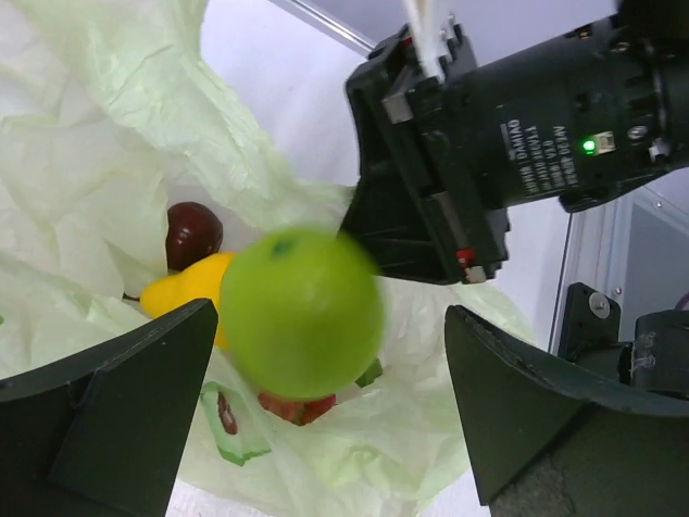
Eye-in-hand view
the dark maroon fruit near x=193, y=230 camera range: 31.6 cm
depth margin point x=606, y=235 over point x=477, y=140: 37.7 cm
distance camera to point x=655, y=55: 12.5 cm
